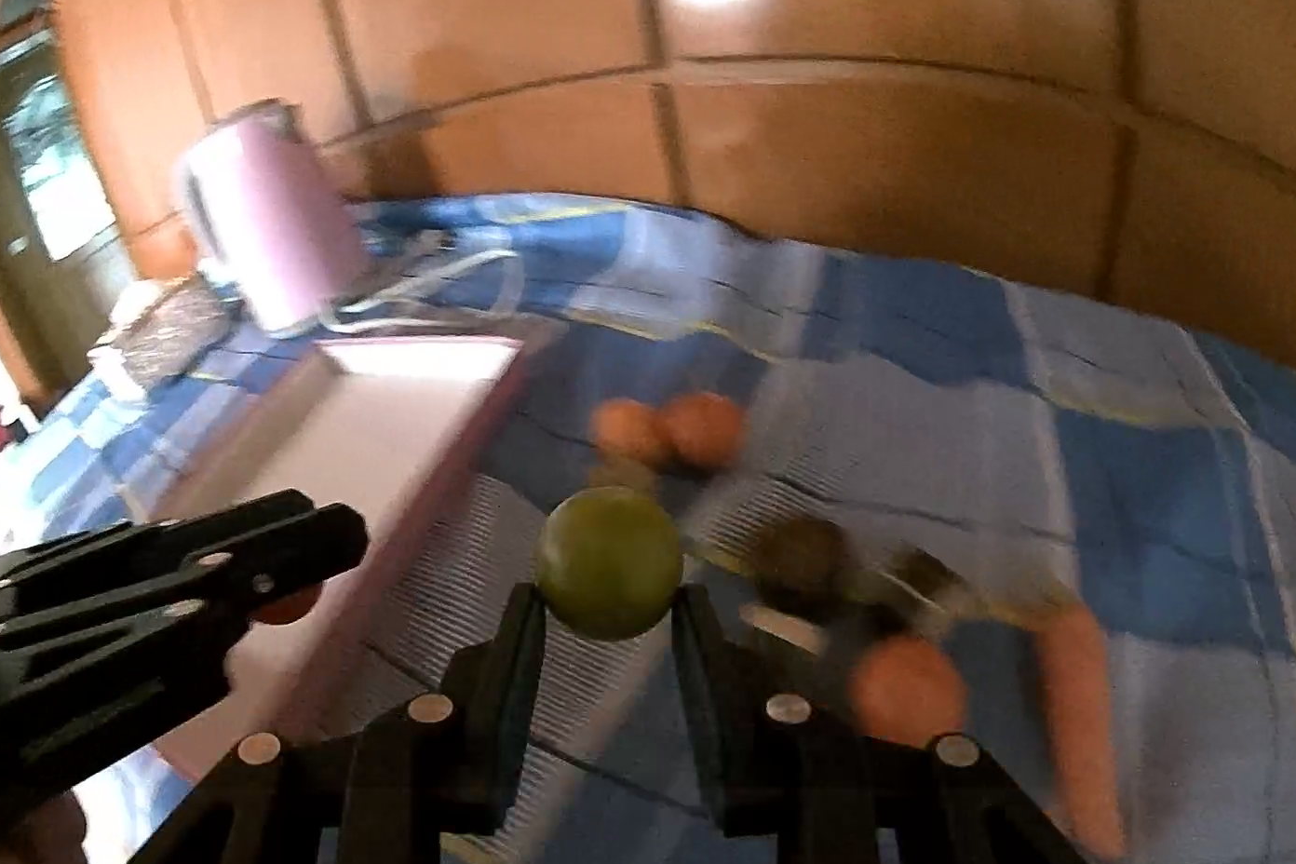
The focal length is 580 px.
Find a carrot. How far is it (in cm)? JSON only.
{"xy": [1072, 640], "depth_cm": 14.6}
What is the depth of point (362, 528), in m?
0.153
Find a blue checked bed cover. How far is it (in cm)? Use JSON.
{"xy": [1035, 438], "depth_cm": 24.7}
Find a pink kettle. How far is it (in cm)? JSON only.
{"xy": [270, 219], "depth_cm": 45.6}
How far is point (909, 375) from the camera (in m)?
0.298
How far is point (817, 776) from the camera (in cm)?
6.3
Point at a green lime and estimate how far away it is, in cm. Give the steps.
Position in the image: (611, 546)
Endpoints: (608, 486), (608, 640)
Size in the image = 640 - 486 = 154 px
Physical size ≈ 3.2 cm
Depth = focal length × physical size / size in the image = 580 × 3.2 / 154 = 12.1 cm
